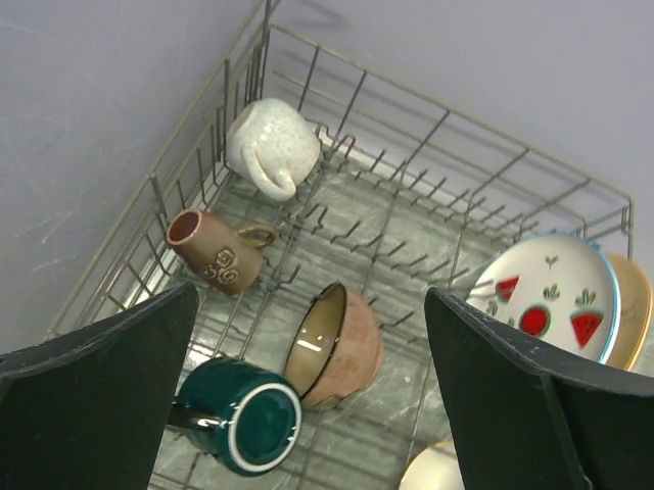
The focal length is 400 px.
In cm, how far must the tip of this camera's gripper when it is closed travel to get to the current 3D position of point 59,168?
21.5

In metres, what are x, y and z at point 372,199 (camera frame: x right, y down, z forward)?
(0.069, -0.071, 0.592)

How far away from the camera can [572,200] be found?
1.757 ft

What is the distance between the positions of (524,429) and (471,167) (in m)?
0.531

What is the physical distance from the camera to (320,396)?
0.361 m

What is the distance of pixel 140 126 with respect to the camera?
333mm

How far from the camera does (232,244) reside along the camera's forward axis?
0.395 meters

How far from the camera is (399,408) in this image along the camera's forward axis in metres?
0.496

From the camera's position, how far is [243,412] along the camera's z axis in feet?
1.041

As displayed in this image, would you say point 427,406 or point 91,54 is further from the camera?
point 427,406

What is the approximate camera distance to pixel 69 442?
7.8cm

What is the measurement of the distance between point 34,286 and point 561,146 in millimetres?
545

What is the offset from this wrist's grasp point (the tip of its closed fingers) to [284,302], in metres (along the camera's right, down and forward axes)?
(-0.046, 0.052, 0.360)

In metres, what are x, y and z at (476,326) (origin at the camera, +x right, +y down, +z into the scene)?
(0.039, 0.020, 0.103)

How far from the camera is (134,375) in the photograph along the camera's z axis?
103mm

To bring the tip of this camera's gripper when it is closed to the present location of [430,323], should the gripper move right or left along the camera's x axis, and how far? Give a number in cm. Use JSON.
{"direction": "right", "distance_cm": 4.3}

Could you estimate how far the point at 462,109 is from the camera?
478 millimetres

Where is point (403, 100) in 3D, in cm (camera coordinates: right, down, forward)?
(9.8, -18.5, 50.1)

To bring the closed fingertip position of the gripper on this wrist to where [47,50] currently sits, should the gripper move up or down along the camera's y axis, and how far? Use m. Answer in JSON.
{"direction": "up", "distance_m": 0.122}

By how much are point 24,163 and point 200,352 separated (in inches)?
11.51

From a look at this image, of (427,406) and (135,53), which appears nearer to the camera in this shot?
(135,53)

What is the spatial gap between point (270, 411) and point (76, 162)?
0.241 m

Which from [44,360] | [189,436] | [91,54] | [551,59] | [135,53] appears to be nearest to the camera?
[44,360]

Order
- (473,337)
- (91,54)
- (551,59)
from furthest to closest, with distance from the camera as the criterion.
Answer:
(551,59) → (91,54) → (473,337)

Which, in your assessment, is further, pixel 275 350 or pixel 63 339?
pixel 275 350

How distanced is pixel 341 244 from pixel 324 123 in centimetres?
18.3

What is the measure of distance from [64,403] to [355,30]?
0.465 metres
